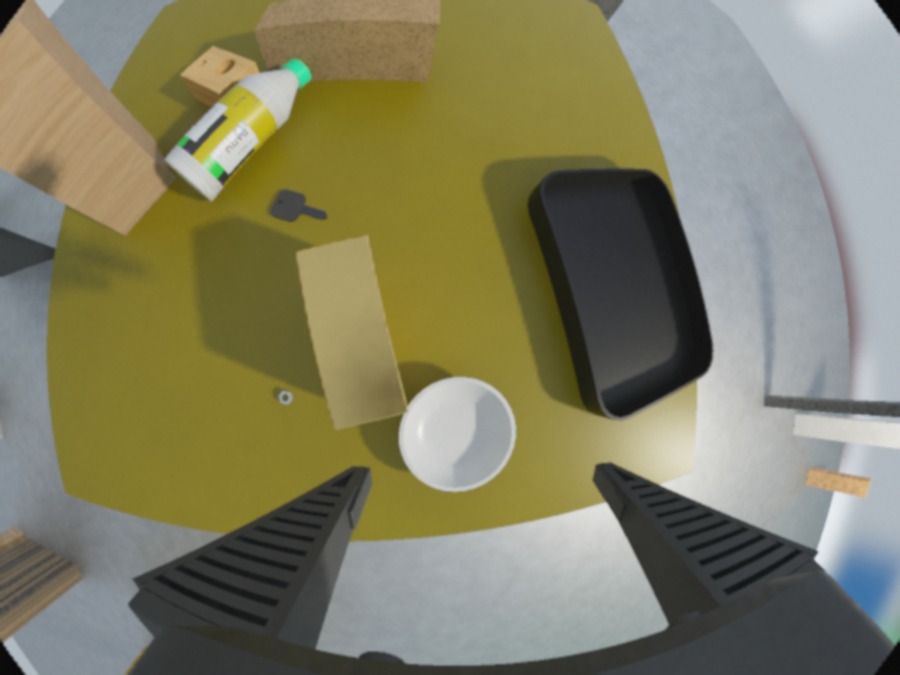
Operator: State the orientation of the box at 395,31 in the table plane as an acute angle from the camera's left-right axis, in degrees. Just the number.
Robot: 0
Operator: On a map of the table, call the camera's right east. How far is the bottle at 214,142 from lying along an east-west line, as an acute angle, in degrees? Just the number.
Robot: 55
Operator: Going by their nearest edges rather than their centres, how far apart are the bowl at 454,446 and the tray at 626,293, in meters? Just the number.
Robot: 0.074
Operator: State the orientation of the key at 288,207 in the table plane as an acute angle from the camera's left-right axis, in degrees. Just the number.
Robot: 19
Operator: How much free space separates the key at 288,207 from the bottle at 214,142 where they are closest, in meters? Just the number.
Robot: 0.046
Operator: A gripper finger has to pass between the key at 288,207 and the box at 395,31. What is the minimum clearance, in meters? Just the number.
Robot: 0.138
